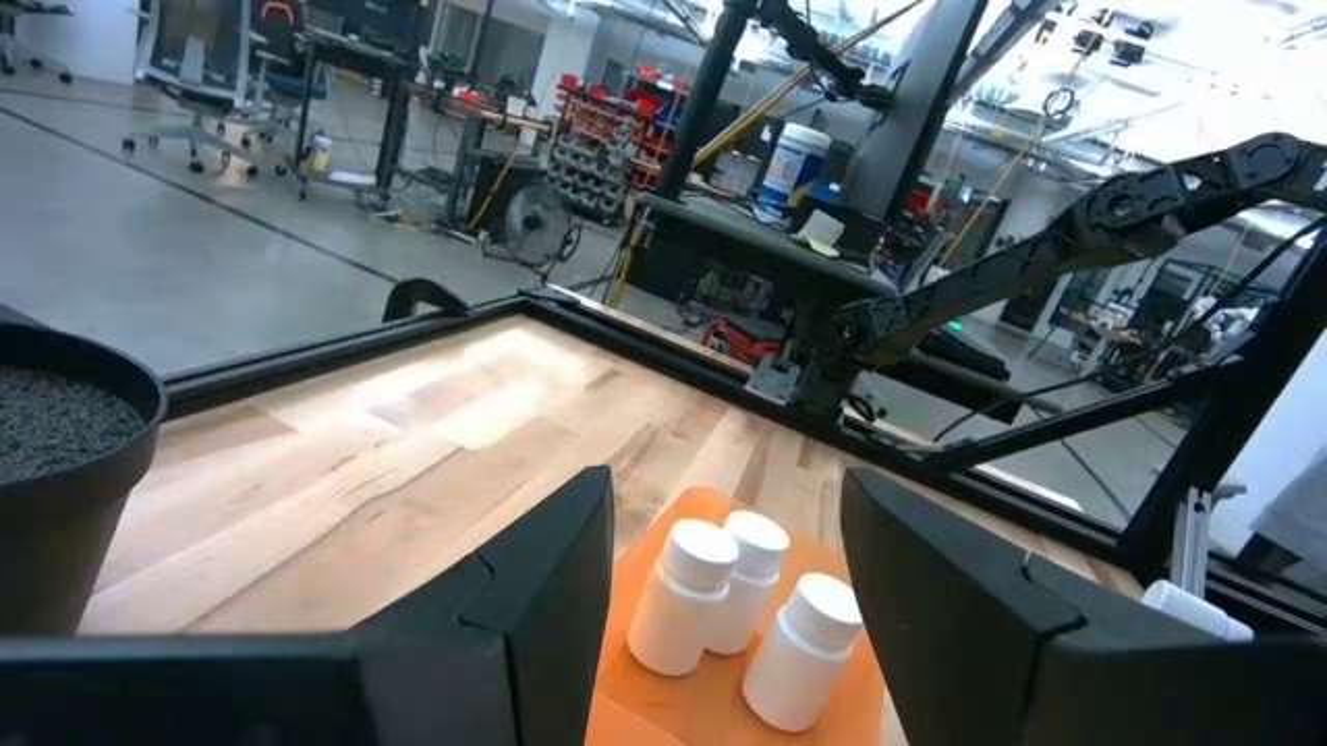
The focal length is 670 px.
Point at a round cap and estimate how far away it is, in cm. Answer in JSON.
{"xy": [701, 548], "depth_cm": 32.6}
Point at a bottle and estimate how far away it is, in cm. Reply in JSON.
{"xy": [685, 593], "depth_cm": 32.2}
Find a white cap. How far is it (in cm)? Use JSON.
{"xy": [761, 539], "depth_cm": 35.1}
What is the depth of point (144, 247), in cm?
258.4
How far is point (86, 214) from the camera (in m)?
2.71
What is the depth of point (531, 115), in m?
4.25
